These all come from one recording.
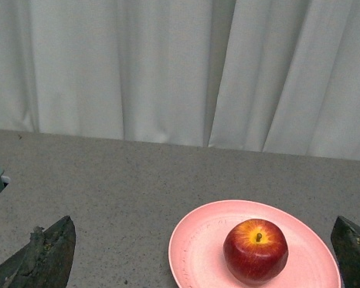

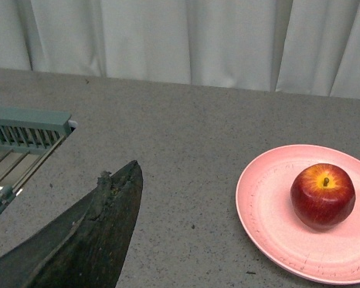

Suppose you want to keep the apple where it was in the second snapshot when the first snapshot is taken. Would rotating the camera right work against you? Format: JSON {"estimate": "yes"}
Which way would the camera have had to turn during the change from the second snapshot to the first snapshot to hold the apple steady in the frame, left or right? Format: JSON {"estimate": "left"}
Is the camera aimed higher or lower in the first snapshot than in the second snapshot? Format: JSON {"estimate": "higher"}
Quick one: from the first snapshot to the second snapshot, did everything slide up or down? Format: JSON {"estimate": "up"}
